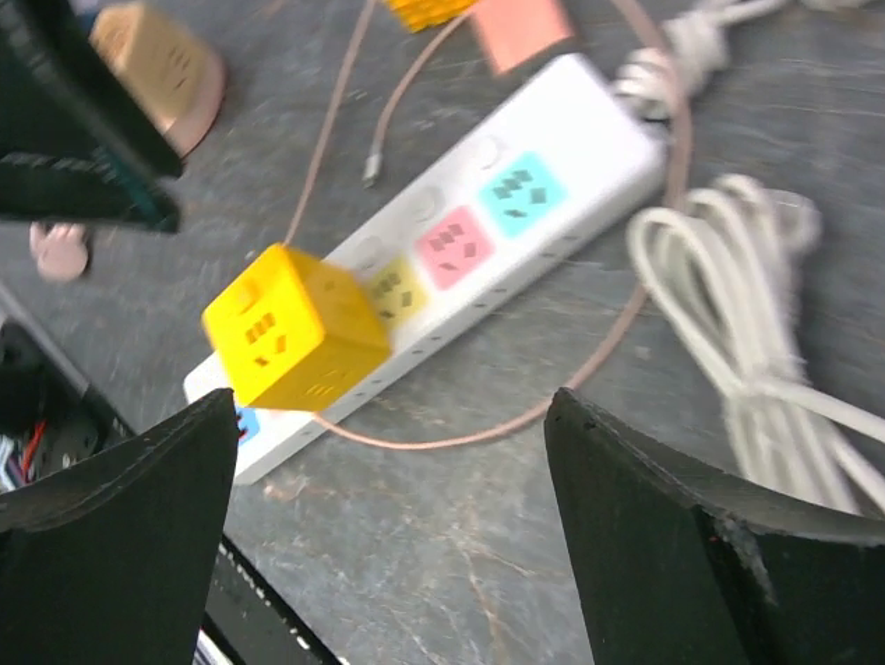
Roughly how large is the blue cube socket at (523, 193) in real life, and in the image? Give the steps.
Physical span ≈ 3.4 cm
Endpoints: (492, 218), (549, 173)
Span in the image = sqrt((549 - 492)^2 + (218 - 173)^2) = 73 px
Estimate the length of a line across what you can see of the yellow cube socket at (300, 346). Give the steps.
Physical span ≈ 7.9 cm
Endpoints: (243, 271), (340, 397)
Span in the image = sqrt((340 - 243)^2 + (397 - 271)^2) = 159 px
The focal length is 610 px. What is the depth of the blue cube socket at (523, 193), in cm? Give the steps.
Depth = focal length * physical span / span in the image = 610 * 3.4 / 73 = 28.4 cm
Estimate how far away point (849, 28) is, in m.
0.260
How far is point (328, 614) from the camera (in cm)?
33.8
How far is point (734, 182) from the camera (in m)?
0.244
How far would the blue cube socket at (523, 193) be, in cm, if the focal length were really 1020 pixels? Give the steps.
Depth = focal length * physical span / span in the image = 1020 * 3.4 / 73 = 47.5 cm
